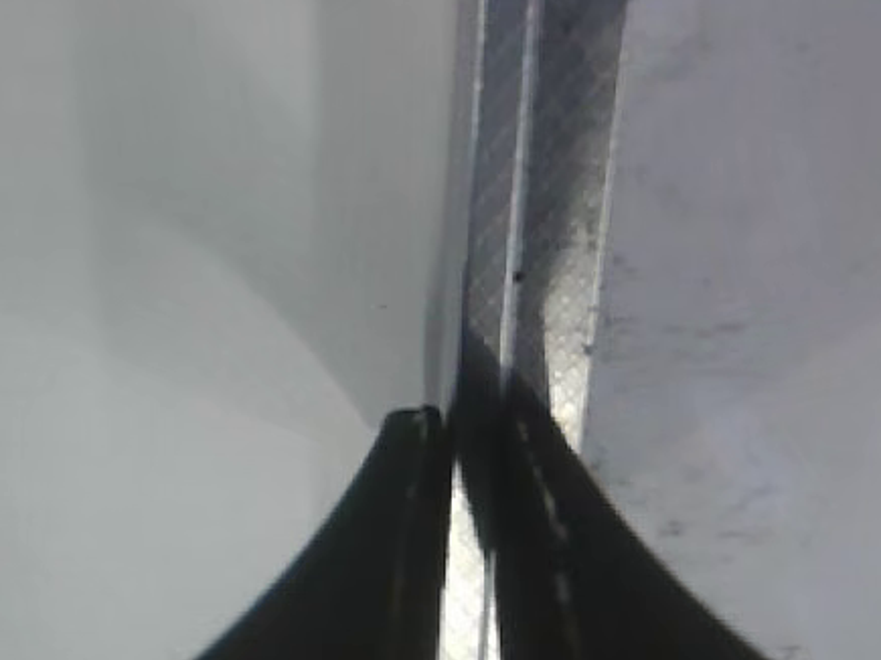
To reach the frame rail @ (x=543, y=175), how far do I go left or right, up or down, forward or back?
Right 0.7 centimeters, up 4.1 centimeters, forward 0.5 centimeters

